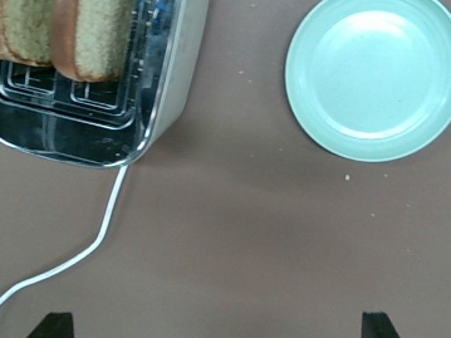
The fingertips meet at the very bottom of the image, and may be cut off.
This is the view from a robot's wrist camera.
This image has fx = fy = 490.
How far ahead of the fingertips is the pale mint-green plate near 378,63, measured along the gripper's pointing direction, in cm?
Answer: around 39.6 cm
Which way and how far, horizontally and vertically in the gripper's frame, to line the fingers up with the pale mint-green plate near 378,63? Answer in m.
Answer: right: 0.154 m; up: 0.113 m
